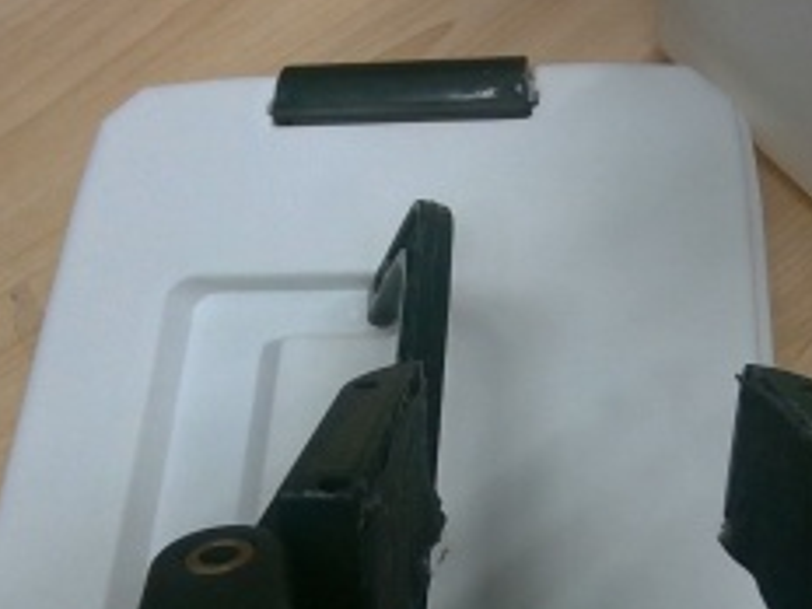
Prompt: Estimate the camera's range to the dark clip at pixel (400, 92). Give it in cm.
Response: 19.5 cm

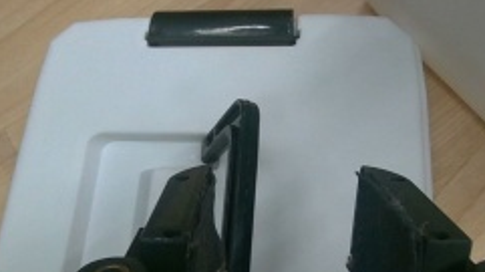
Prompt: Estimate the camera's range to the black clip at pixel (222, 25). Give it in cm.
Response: 19.7 cm

